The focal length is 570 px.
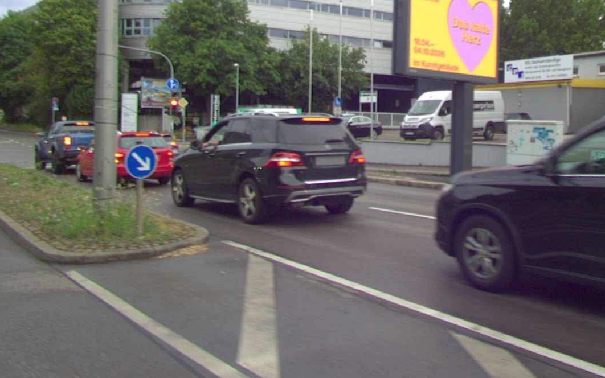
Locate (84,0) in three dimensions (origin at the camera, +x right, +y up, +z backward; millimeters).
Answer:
(-21756, 18495, -59293)

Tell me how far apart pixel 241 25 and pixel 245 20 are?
2.44ft

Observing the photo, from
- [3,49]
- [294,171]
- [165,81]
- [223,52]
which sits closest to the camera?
[294,171]

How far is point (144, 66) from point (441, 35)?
63627 millimetres

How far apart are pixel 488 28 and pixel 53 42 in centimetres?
5130

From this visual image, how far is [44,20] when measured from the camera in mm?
58340

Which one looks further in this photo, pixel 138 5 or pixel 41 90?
pixel 41 90

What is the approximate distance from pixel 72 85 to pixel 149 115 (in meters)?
13.9

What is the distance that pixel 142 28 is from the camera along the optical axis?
62.4 m

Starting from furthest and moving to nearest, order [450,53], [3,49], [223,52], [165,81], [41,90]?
[3,49]
[41,90]
[223,52]
[165,81]
[450,53]

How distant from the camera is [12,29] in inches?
3018

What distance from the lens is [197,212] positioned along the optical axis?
10217mm

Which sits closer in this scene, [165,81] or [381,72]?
[165,81]

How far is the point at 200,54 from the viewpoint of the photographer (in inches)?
2148

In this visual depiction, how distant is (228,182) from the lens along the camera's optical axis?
9.77 meters

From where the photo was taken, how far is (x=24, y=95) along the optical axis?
76.3 metres

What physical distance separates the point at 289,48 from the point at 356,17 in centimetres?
985

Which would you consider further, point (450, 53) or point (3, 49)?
point (3, 49)

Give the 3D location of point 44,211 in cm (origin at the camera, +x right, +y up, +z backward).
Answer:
(-392, -30, -955)

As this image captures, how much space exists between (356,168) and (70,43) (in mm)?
54973

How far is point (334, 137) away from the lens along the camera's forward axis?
906cm

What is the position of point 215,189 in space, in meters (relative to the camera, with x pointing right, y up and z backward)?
(-1.48, 0.01, -10.32)

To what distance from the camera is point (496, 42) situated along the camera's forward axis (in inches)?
700
